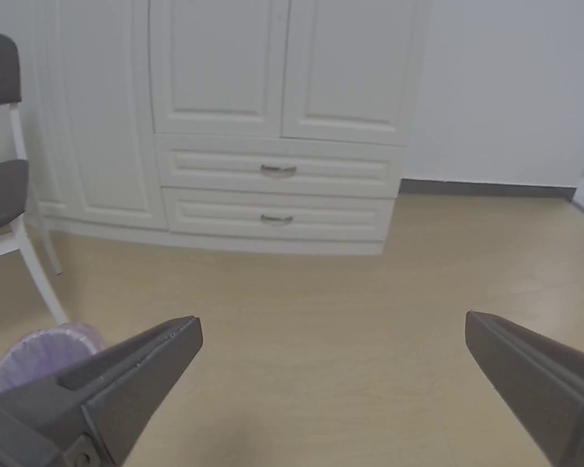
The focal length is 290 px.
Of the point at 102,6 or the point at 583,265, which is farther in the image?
the point at 583,265

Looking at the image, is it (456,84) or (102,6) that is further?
(456,84)

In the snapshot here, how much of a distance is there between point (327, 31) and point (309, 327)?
0.827 m

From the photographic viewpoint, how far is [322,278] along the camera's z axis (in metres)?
0.991

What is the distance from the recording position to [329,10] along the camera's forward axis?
0.600 m

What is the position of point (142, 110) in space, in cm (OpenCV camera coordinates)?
(-46.7, -35.4, 77.6)

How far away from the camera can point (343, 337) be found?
79.9cm

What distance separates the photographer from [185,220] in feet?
3.305

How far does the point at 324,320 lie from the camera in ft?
2.781

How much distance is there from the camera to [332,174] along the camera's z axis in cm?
87.7

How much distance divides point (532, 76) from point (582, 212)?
1.067 meters

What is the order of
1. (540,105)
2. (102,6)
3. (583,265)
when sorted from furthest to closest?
(540,105)
(583,265)
(102,6)

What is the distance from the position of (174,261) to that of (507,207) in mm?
1781

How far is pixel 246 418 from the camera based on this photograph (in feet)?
2.001

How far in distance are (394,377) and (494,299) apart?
1.670ft

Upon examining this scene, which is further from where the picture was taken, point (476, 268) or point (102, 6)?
point (476, 268)

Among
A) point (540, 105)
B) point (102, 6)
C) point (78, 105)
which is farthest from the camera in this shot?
point (540, 105)

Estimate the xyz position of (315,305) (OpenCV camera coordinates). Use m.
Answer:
(0.070, 0.224, 0.897)

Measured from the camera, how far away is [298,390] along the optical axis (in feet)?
2.200

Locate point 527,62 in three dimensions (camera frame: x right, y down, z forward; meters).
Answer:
(1.242, -0.859, 1.023)

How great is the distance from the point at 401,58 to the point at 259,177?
1.827ft

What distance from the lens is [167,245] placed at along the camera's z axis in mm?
1090

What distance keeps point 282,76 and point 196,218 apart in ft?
1.856
